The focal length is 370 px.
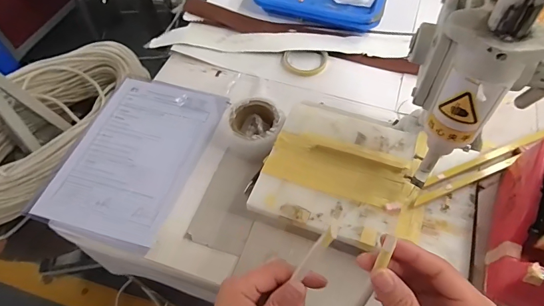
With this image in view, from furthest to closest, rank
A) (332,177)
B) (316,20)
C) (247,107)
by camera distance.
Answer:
(316,20) → (247,107) → (332,177)

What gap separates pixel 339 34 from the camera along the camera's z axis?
2.518 feet

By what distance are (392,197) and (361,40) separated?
0.379 meters

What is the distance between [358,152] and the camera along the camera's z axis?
21.68 inches

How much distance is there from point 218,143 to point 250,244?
7.39 inches

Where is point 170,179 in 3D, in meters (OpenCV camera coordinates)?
(-0.164, 0.042, 0.610)

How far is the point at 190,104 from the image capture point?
688 mm

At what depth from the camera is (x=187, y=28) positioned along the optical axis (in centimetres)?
77.0

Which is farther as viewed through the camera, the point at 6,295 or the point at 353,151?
the point at 6,295

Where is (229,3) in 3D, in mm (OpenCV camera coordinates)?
(-92, -327, 819)

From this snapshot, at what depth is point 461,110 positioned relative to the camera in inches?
13.53

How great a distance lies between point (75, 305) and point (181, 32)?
0.945 metres

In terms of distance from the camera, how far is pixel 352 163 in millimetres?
541

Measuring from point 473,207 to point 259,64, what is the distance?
1.512 feet

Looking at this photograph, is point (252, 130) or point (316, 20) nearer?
point (252, 130)

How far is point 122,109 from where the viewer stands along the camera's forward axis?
0.683 meters

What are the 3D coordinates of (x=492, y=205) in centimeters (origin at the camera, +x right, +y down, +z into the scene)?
(29.9, 7.2, 48.8)

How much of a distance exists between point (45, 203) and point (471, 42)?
0.610 meters

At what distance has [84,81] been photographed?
1035 mm

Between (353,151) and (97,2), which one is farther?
(97,2)

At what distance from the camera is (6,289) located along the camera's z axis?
123.4cm

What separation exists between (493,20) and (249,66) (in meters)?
0.506

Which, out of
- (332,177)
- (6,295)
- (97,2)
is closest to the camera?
(332,177)
